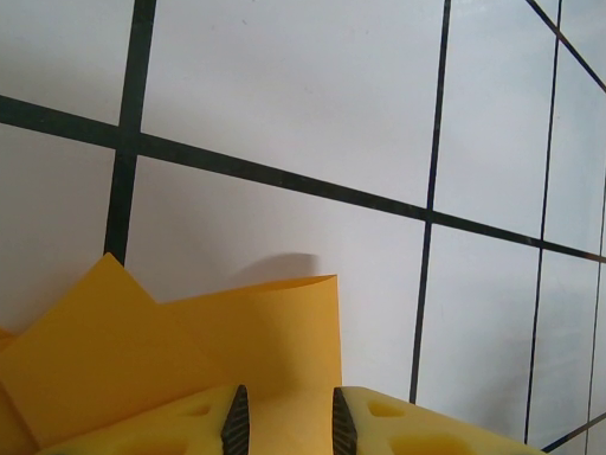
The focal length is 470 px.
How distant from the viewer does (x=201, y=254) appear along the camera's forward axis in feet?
0.299

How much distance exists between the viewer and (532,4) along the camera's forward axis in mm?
204

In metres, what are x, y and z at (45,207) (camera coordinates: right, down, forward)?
(-0.040, -0.003, 0.071)

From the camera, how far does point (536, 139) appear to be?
0.212 m

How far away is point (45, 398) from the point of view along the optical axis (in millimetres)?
69

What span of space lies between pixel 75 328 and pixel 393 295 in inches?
3.55

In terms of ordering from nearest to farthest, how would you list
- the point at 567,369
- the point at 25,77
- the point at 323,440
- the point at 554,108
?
the point at 25,77
the point at 323,440
the point at 554,108
the point at 567,369

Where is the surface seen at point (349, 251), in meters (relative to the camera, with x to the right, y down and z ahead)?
(0.012, 0.006, 0.123)

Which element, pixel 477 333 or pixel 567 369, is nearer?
pixel 477 333

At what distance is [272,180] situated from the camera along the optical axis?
104 millimetres

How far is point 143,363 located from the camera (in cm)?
8.0

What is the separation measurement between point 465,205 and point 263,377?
102 millimetres

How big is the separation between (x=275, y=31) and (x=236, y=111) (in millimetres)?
22

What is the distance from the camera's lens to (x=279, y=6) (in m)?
0.104

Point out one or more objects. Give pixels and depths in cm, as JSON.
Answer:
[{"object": "paper", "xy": [143, 352], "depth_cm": 8.0}]

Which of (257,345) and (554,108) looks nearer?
(257,345)

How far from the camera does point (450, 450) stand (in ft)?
0.231
